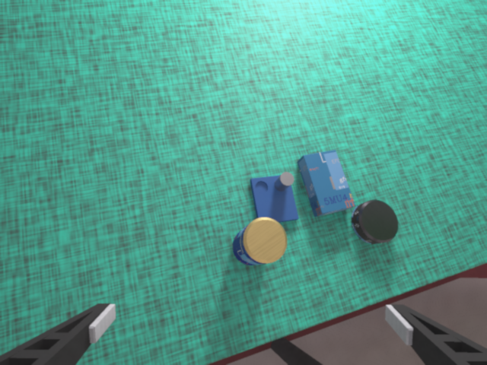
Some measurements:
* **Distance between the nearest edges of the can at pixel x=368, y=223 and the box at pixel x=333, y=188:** 1.2 cm
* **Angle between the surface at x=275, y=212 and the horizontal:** 0 degrees
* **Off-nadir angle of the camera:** 20 degrees
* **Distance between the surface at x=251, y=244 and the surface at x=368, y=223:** 26.8 cm
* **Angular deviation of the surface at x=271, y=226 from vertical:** 90 degrees
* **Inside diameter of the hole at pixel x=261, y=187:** 2.5 cm
